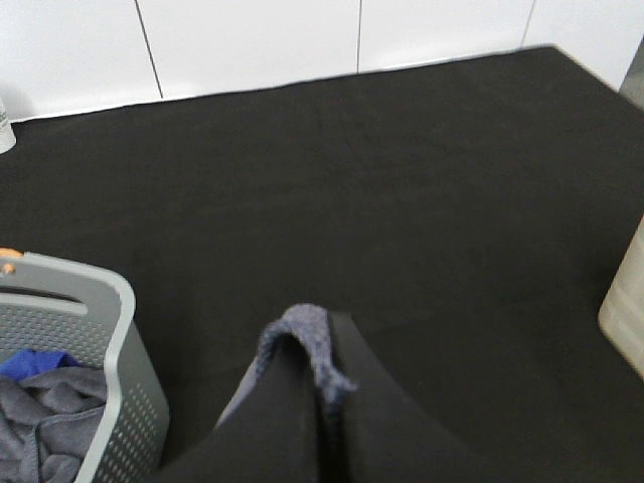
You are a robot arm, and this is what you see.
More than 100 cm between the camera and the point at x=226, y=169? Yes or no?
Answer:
no
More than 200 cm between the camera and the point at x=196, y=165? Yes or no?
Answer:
no
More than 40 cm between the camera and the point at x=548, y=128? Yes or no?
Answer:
yes
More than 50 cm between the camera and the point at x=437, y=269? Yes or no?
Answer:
yes
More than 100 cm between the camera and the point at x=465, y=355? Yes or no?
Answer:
no
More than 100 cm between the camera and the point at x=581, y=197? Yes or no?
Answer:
no
